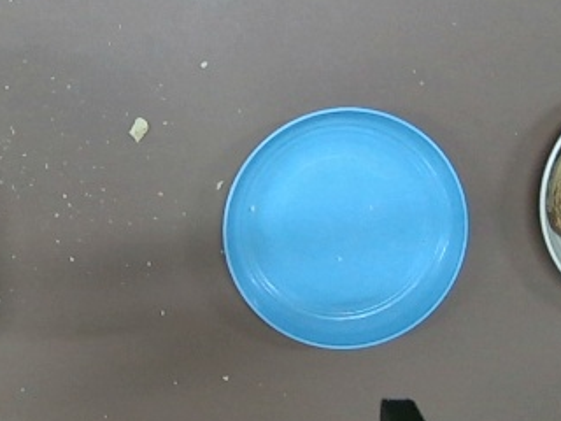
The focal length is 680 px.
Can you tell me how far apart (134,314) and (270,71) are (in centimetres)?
23.5

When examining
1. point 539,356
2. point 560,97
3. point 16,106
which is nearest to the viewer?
point 16,106

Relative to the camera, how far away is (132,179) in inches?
21.89

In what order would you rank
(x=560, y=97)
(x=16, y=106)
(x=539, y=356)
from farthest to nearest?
(x=539, y=356)
(x=560, y=97)
(x=16, y=106)

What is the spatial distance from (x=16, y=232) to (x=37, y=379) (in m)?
0.130

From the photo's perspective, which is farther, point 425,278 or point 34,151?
point 425,278

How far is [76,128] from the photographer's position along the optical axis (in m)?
0.544

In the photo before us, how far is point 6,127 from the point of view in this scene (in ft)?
1.769

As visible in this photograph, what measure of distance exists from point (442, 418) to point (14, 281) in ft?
1.266

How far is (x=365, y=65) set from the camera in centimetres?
55.6

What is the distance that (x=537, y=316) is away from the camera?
0.606m

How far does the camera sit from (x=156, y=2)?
53.2 centimetres

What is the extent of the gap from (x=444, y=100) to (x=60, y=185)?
0.325m

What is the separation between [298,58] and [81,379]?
0.329m

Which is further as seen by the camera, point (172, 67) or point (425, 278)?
point (425, 278)

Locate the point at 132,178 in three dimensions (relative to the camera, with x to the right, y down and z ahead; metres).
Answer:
(-0.123, -0.027, 0.556)

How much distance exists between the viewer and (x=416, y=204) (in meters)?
0.573

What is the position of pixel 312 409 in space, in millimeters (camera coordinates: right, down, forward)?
(27, 171, 605)

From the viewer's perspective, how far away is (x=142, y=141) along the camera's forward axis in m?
0.551

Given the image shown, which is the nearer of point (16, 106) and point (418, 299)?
point (16, 106)

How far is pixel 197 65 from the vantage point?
54.4cm

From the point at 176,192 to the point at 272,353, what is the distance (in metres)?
0.161

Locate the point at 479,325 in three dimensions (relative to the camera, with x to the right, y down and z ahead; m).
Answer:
(0.168, 0.097, 0.603)
